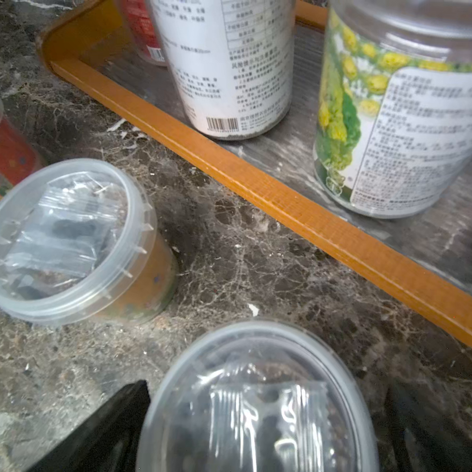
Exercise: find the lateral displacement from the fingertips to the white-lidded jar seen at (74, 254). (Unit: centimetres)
Estimate: 8.0 centimetres to the left.
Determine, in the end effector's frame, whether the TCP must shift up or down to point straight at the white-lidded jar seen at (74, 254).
Go up.
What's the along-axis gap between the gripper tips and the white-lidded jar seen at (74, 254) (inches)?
1.3 inches forward.
